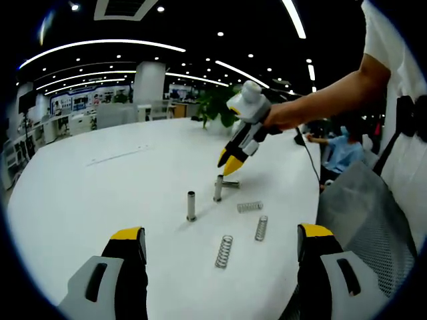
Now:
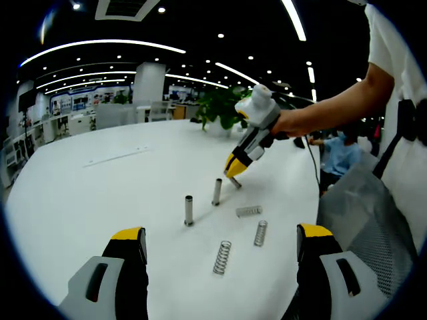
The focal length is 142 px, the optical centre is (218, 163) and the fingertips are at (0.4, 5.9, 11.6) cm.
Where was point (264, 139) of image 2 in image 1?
[256, 133]
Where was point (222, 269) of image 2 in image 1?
[224, 263]
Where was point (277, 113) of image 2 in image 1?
[267, 107]
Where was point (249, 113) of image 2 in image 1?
[240, 109]
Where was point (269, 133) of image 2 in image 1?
[260, 128]
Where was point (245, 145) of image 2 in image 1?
[239, 141]
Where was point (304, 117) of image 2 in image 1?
[294, 109]
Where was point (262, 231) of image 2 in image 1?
[263, 226]
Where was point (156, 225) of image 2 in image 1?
[158, 222]
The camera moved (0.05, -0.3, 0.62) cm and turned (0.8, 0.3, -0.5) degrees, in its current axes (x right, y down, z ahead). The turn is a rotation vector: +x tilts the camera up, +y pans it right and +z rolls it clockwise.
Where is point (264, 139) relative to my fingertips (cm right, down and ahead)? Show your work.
In image 1: (256, 133)
Lens distortion: small
Without the rotation = (256, 133) rotated by (-0.8, -0.3, 0.5) degrees = (255, 135)
Shift in x = 255 - 264 = -9 px, too small to triangulate
Estimated depth ≈ 26.7 cm
Right of the camera ≈ 9.0 cm
Down from the camera ≈ -4.8 cm
Offset = (right, down, depth) - fingertips = (9.0, -4.8, 26.7) - (0.4, 5.9, 11.6) = (8.6, -10.7, 15.1) cm
Would the fingertips close on that exact spot? no
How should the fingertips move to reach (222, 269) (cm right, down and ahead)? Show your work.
In image 1: (224, 263)
Lens distortion: too large to triangulate
Estimated depth ≈ 15.4 cm
Right of the camera ≈ 0.5 cm
Down from the camera ≈ 14.6 cm
Offset = (right, down, depth) - fingertips = (0.5, 14.6, 15.4) - (0.4, 5.9, 11.6) = (0.1, 8.7, 3.8) cm
Would the fingertips close on that exact spot? no
